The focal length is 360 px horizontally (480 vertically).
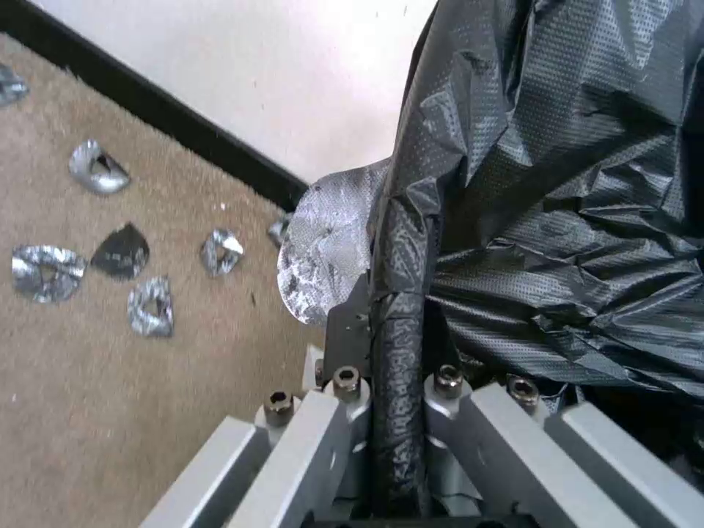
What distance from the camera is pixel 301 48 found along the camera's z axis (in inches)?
17.30

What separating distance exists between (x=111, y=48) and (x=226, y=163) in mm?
181

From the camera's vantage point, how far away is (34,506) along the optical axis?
30.8 cm

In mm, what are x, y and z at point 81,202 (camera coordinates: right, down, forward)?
(-332, -61, 429)

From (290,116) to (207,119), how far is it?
0.127 m

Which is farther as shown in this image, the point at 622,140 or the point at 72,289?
the point at 72,289

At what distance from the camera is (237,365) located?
450 mm

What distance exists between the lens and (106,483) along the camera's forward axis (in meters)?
0.338

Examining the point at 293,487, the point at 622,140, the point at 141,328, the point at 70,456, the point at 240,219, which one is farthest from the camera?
the point at 240,219

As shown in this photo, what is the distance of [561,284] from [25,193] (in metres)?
0.534

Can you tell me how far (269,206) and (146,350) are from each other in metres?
0.247

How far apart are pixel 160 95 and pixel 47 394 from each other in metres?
0.316

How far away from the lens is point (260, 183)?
563 mm

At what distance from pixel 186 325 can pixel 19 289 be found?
0.164m

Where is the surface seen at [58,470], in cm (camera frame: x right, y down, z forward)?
(-27.3, 14.0, 32.4)

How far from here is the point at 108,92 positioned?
0.496 meters

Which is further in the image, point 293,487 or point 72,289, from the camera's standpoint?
point 72,289

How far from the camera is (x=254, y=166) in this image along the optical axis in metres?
0.547

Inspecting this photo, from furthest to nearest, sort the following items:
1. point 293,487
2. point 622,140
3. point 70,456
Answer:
point 70,456 → point 622,140 → point 293,487

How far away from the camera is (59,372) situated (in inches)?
13.97

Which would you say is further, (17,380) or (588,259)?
(17,380)

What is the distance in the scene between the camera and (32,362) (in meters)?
0.347

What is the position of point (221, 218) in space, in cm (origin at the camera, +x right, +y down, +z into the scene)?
(-19.4, -5.4, 52.0)
